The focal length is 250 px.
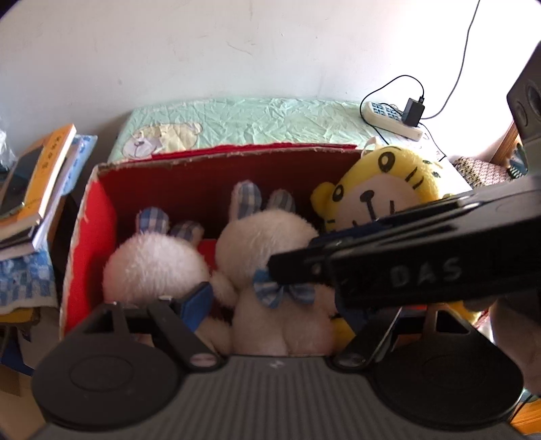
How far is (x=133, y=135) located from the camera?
0.408 meters

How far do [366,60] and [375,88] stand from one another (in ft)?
0.330

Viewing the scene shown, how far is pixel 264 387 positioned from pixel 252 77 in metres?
0.615

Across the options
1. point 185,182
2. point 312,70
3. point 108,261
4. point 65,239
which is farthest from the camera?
point 312,70

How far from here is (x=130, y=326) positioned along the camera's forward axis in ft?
0.267

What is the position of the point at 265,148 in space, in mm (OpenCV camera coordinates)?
(-11, -64, 203)

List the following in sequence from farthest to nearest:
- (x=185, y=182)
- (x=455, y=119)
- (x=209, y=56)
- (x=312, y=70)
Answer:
1. (x=455, y=119)
2. (x=312, y=70)
3. (x=209, y=56)
4. (x=185, y=182)

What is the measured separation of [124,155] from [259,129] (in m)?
0.262

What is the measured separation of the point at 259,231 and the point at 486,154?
58.43 inches

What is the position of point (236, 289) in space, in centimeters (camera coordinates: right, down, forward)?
(-2.8, 4.3, 16.0)

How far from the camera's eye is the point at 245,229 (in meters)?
0.164

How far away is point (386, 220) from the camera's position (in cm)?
14.2

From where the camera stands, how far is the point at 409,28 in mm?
464

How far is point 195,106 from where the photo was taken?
0.503 metres

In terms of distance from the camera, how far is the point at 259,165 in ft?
0.688

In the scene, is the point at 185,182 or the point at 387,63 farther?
the point at 387,63

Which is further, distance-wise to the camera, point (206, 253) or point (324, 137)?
point (324, 137)

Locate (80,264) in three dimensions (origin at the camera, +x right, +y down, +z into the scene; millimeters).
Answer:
(-124, 25, 120)

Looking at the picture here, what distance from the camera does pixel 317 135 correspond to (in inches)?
19.09

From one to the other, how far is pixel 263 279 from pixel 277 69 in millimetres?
553

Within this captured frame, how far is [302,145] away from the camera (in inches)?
8.39

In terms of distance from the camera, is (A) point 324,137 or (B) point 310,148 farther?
(A) point 324,137

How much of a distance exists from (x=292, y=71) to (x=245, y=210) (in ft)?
1.650
